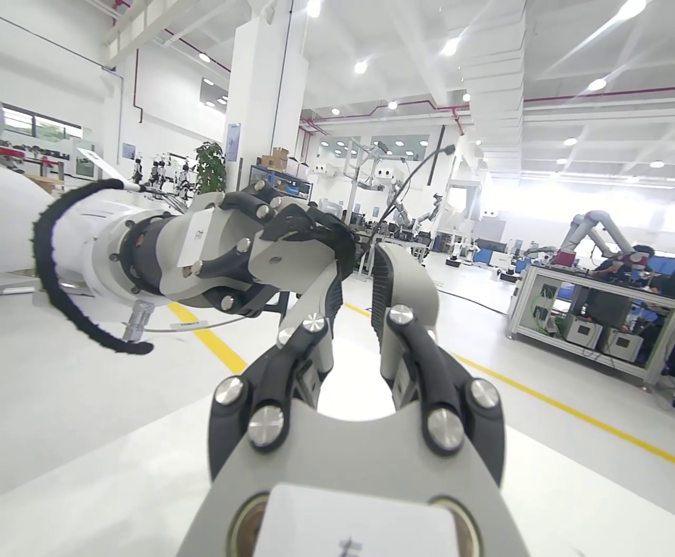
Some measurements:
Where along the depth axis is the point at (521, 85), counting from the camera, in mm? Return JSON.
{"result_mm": 4150}
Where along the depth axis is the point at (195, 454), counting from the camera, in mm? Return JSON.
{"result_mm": 306}
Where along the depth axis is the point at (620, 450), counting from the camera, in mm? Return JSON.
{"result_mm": 1420}
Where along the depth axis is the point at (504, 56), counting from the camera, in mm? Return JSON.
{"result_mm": 3781}
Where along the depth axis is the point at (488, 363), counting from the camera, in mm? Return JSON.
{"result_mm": 2141}
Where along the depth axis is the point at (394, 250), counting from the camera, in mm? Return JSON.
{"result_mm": 110}
